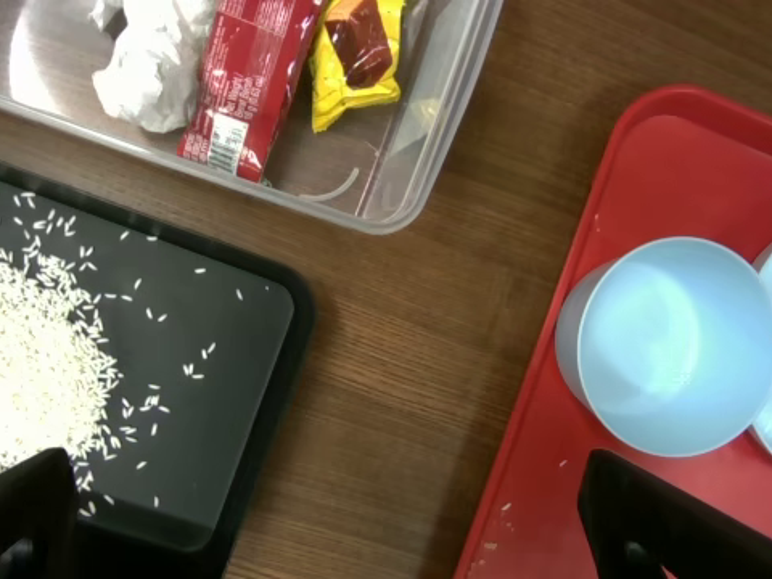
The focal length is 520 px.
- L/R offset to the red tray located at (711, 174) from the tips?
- 0.240 metres right
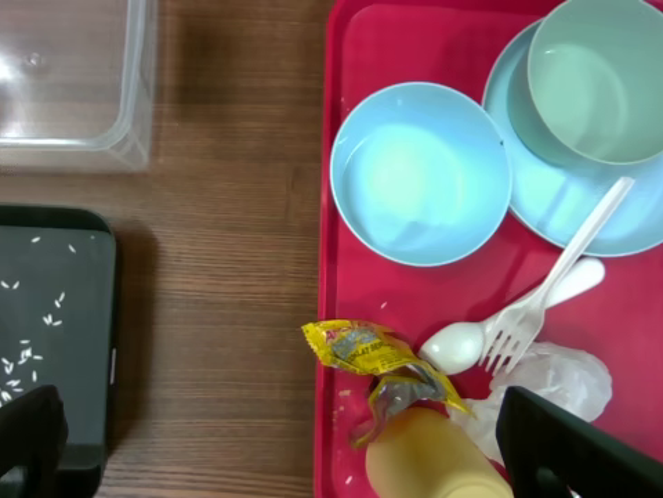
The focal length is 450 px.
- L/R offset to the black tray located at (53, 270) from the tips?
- 0.161 metres left
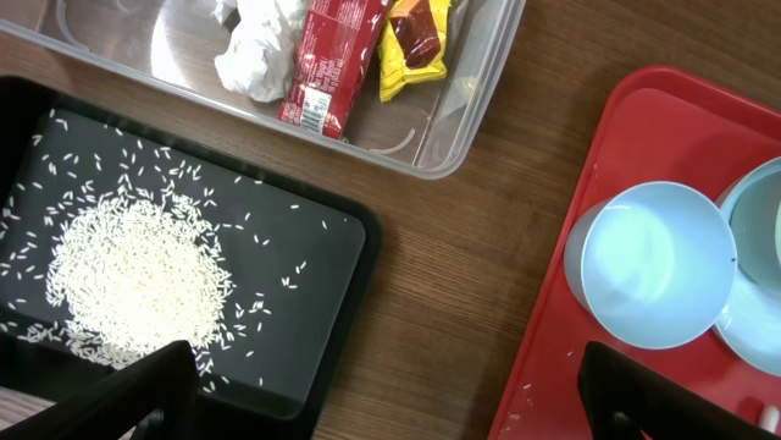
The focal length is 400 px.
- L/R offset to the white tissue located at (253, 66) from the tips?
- 0.083 metres left
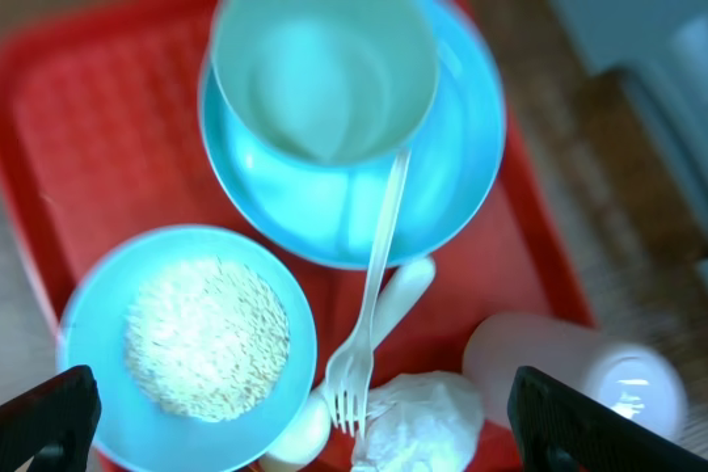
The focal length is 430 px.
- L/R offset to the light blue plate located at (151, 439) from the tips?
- 0.080 metres left
